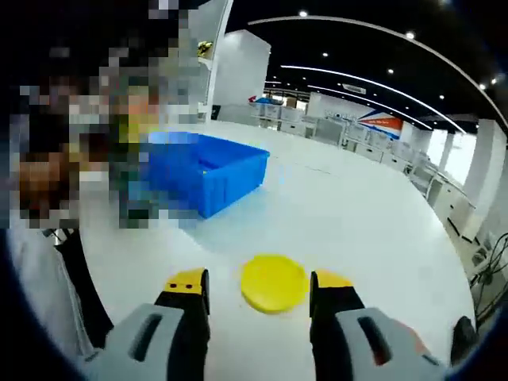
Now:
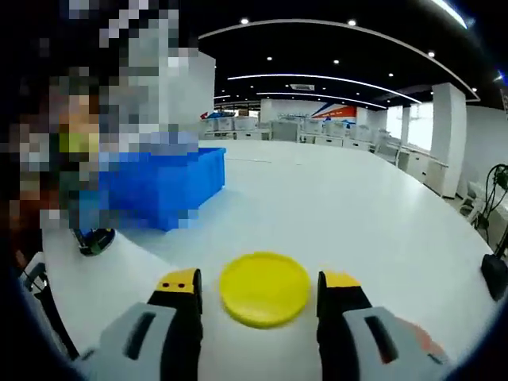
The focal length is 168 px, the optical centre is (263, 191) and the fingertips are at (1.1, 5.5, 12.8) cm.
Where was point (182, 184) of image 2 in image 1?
[225, 182]
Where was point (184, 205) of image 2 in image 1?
[224, 199]
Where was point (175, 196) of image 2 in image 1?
[218, 191]
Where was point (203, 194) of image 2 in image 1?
[242, 191]
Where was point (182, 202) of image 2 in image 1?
[223, 196]
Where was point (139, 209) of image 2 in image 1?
[182, 195]
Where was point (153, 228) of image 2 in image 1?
[194, 213]
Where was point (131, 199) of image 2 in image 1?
[176, 184]
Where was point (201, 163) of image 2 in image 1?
[245, 164]
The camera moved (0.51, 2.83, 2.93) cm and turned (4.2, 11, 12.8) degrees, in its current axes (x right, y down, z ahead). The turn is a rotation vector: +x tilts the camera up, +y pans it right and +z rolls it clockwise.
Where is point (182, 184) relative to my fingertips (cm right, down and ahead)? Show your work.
Match in image 1: (225, 182)
Lens distortion: small
Without the rotation = (225, 182) rotated by (-4.2, -11, -12.8) degrees = (190, 207)
Shift in y = 207 − 184 = 23 px
Pixels from centre = 207 − 191 = 16 px
Depth = (focal length × move down − pixels from centre × move ahead) / shift = (168 × 2.83 − 16 × 2.93) / 23 = (475.44 − 46.88) / 23 = 428.56 / 23 = 18.6 cm
Right of the camera ≈ -9.8 cm
Down from the camera ≈ -0.8 cm
Offset = (right, down, depth) − fingertips = (-9.8, -0.8, 18.6) − (1.1, 5.5, 12.8) = (-10.9, -6.3, 5.8) cm
Between the fingers? no
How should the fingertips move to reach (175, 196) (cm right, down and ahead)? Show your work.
Match in image 1: (218, 191)
Lens distortion: small
Without the rotation = (218, 191) rotated by (-4.2, -11, -12.8) degrees = (184, 218)
Shift in y = 218 − 196 = 22 px
Pixels from centre = 218 − 191 = 27 px
Depth = (focal length × move down − pixels from centre × move ahead) / shift = (168 × 2.83 − 27 × 2.93) / 22 = (475.44 − 79.11) / 22 = 396.33 / 22 = 18.0 cm
Right of the camera ≈ -10.4 cm
Down from the camera ≈ 0.6 cm
Offset = (right, down, depth) − fingertips = (-10.4, 0.6, 18.0) − (1.1, 5.5, 12.8) = (-11.5, -4.9, 5.2) cm
Between the fingers? no
